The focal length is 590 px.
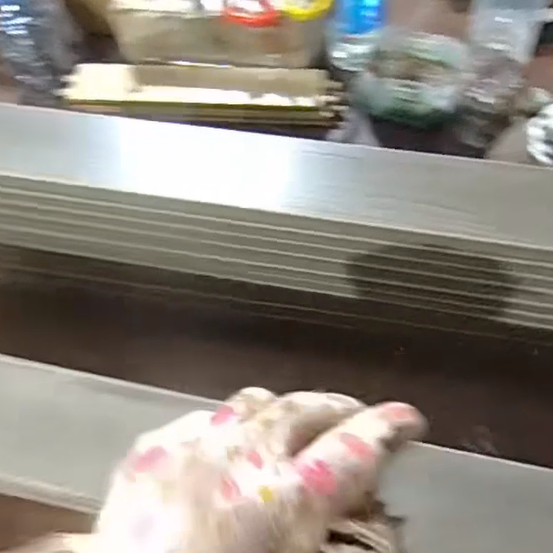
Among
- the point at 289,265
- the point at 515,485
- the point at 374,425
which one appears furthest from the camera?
the point at 289,265

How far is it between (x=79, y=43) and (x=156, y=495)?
2.056 feet

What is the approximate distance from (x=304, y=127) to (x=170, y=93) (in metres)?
0.157

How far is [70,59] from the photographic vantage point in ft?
2.238

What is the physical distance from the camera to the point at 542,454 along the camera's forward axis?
52.7 cm

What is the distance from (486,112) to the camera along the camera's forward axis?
1.958ft

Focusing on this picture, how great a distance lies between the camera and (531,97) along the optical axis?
0.630 meters

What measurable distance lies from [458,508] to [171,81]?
54.5 centimetres

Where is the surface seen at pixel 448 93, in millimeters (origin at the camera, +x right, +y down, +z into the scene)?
(177, -188, 595)

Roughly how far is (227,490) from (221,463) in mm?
11

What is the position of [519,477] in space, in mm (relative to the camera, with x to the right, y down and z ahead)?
(119, 98, 289)

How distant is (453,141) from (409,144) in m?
0.049

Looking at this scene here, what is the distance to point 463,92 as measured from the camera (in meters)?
0.583

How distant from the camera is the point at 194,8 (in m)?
0.623

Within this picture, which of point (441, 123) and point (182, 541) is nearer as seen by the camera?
point (182, 541)

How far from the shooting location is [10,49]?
0.693 metres

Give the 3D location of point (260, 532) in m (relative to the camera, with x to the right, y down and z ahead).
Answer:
(-0.005, 0.075, 0.176)

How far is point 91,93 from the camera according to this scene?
670 mm

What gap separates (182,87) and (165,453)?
0.538m

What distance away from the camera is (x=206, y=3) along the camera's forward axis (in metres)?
0.619

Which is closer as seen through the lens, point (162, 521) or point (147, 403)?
point (162, 521)

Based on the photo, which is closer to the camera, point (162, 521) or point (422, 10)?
point (162, 521)

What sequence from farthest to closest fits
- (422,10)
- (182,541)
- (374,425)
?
(422,10) > (374,425) > (182,541)
